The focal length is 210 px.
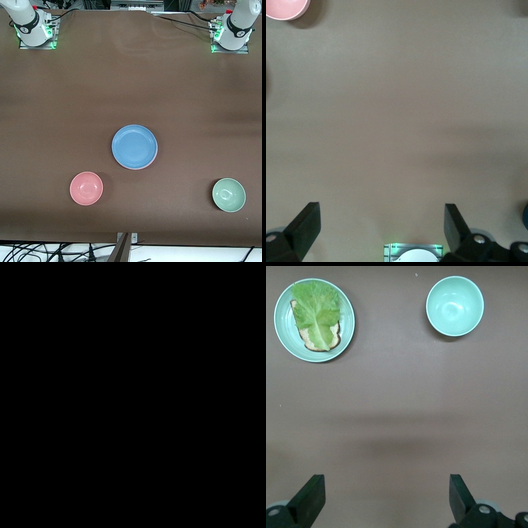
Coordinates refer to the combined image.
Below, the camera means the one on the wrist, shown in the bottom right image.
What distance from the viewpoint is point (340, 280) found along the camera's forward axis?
53.4 centimetres

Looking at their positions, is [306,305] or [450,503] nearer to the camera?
[450,503]

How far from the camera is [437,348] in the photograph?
0.547m

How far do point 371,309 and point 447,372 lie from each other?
25.1 centimetres

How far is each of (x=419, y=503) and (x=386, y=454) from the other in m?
0.174

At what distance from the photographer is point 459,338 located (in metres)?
0.543

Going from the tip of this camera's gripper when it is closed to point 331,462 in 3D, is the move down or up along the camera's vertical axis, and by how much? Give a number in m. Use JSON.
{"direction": "down", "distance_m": 0.118}

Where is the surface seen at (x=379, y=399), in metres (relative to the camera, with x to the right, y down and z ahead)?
(-0.045, 0.007, 0.563)

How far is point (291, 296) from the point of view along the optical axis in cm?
52.8

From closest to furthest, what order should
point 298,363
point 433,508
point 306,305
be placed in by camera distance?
point 306,305 < point 298,363 < point 433,508

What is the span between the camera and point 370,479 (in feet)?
1.937

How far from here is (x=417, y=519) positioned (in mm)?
602

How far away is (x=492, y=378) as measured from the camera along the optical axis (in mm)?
552

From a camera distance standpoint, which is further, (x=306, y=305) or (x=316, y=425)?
(x=316, y=425)

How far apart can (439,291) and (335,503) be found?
2.076ft

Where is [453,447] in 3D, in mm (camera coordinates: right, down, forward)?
(155, 138, 574)

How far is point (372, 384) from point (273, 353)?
272 mm

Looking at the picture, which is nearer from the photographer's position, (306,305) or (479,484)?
(306,305)

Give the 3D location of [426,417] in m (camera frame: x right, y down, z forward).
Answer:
(0.078, 0.055, 0.565)

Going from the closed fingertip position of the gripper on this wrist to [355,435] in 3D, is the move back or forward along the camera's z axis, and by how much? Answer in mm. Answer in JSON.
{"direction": "forward", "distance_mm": 413}

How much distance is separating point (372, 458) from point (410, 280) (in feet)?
1.562

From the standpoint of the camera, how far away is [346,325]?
0.539m

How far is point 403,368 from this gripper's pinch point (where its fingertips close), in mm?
415

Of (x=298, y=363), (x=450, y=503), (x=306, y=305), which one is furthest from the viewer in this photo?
(x=298, y=363)

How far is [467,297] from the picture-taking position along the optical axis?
512mm

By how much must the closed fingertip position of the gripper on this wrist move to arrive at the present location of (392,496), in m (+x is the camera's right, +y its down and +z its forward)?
(-0.006, 0.219, 0.431)

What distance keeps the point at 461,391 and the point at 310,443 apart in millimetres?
433
